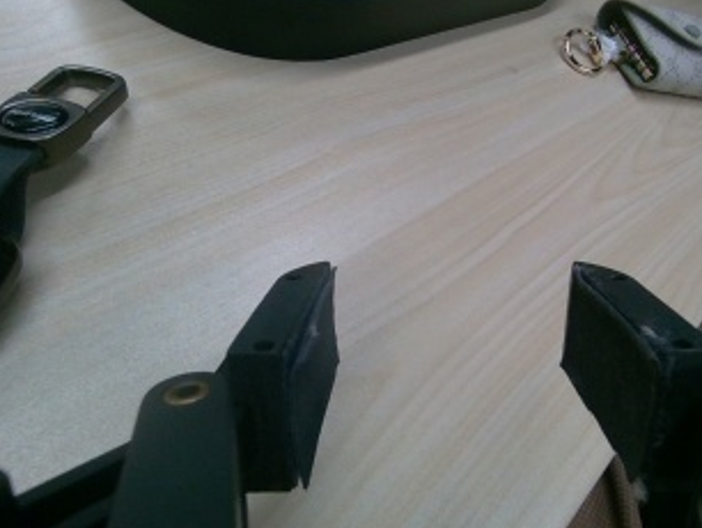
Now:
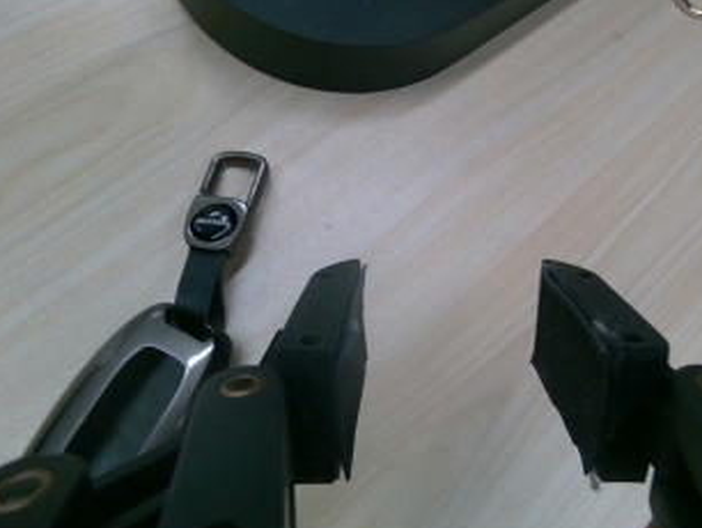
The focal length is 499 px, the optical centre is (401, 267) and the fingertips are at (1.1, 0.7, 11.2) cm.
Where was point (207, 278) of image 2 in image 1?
[1, 172]
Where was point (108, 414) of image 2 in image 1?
out of view
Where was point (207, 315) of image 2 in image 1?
out of view
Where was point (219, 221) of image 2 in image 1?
[41, 116]
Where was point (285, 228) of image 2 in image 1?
[135, 158]
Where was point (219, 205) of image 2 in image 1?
[48, 103]
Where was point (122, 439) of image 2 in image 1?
out of view
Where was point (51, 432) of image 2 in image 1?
out of view
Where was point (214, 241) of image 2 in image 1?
[26, 133]
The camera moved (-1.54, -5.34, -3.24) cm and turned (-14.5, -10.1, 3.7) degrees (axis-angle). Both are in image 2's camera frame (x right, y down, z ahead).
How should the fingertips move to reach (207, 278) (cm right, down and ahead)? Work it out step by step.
Same point in image 1: (1, 172)
Lens distortion: small
Corrected for the turn = (1, 172) rotated by (14.5, 10.1, -3.7) degrees = (98, 75)
Parallax in y = 75 - 278 = -203 px
Pixels from centre = 75 - 267 = -192 px
Depth = (focal length × move down - pixels from centre × move ahead) / parallax = (499 × (-5.34) - (-192) × (-3.24)) / (-203) = (-2664.66 - 622.08) / (-203) = -3286.74 / (-203) = 16.2 cm
Right of the camera = (x - centre x) × depth / focal length = (207 - 401) × 16.2 / 499 = -6.3 cm
Down from the camera = (y - centre y) × depth / focal length = (278 - 267) × 16.2 / 499 = 0.4 cm
From the fingertips = (right, down, depth) - fingertips = (-6.3, 0.4, 16.2) - (1.1, 0.7, 11.2) = (-7.4, -0.3, 5.0) cm
If I closed now, would that point be between the fingertips? no
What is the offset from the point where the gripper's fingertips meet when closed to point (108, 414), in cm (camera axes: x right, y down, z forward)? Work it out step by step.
Same point in image 1: out of view, so can't triangulate
Depth ≈ 14.4 cm
Right of the camera = (x - centre x) × depth / focal length = (108 - 401) × 14.4 / 499 = -8.5 cm
Down from the camera = (y - centre y) × depth / focal length = (414 - 267) × 14.4 / 499 = 4.2 cm
From the fingertips = (right, down, depth) - fingertips = (-8.5, 4.2, 14.4) - (1.1, 0.7, 11.2) = (-9.6, 3.5, 3.2) cm
If I closed now, would that point be between the fingertips? no
